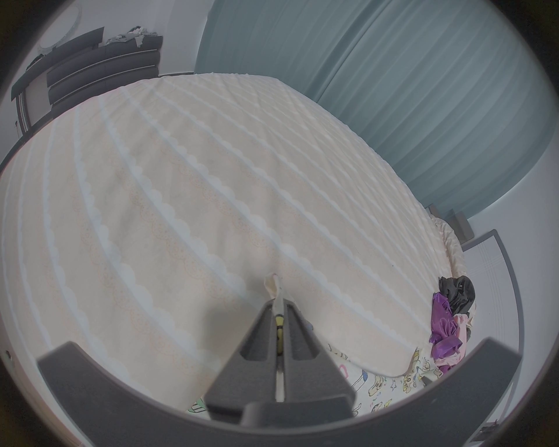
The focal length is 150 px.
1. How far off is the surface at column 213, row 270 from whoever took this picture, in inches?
5.9 in
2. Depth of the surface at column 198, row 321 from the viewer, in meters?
0.120 m
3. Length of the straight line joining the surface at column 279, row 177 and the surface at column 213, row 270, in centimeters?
18.9 cm
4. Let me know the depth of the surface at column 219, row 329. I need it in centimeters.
12.4 cm
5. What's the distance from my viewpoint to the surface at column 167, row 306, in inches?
4.5 in
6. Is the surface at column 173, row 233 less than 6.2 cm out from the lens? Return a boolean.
false
